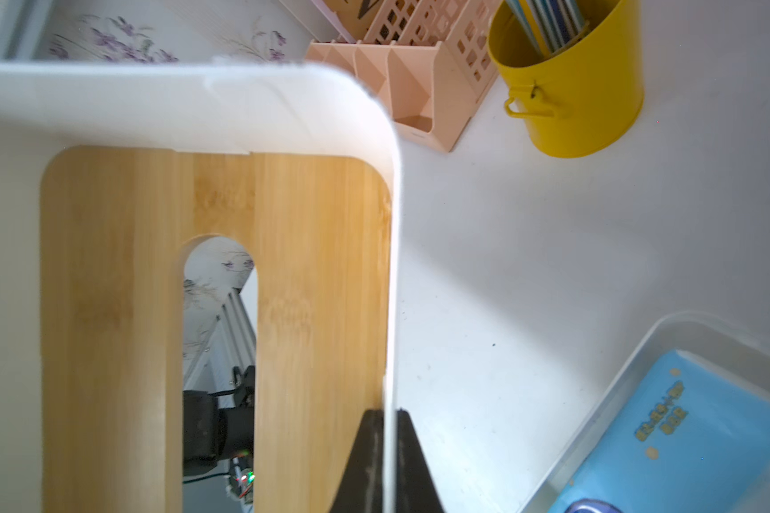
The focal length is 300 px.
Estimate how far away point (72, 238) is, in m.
0.11
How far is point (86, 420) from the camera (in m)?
0.11
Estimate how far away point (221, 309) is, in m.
0.68
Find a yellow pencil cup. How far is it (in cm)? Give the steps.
Location: (577, 94)
Edge pixels: (503, 77), (641, 71)
Apparent size = sqrt((641 - 503)**2 + (77 - 71)**2) = 138 px
True size ~ 10.7 cm
Distance = focal length * true size / apparent size = 300 * 10.7 / 138 = 23.3 cm
